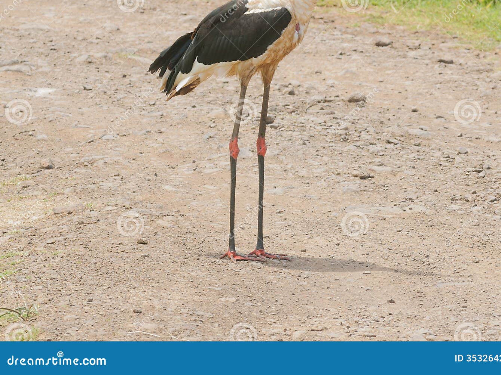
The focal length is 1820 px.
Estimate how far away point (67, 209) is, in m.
8.91
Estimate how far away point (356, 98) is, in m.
12.09
